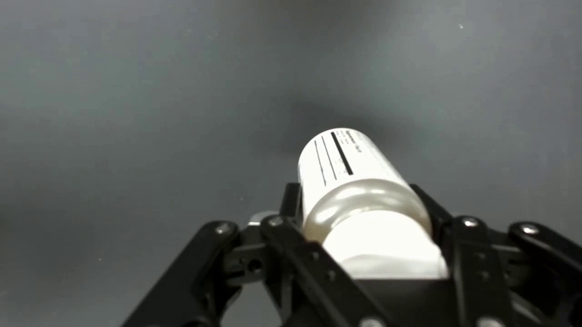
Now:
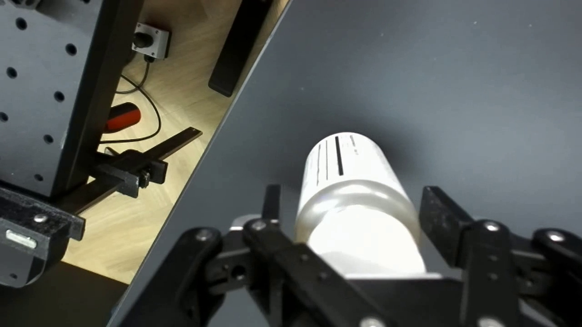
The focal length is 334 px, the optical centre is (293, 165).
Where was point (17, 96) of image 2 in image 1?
out of view
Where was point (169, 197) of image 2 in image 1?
hidden
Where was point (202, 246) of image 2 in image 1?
on the gripper
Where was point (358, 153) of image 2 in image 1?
moved
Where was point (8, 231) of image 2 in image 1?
out of view
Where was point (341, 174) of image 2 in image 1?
moved
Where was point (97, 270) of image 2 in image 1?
hidden
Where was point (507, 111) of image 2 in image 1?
out of view
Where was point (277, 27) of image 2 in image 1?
out of view
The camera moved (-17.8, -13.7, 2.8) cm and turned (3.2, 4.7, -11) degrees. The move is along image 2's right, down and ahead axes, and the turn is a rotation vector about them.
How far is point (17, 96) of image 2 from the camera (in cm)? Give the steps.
Match in image 1: out of view, so can't triangulate
Depth ≈ 20.5 cm
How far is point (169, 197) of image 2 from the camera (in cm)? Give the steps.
Match in image 1: hidden, so can't triangulate
Depth ≈ 108.3 cm
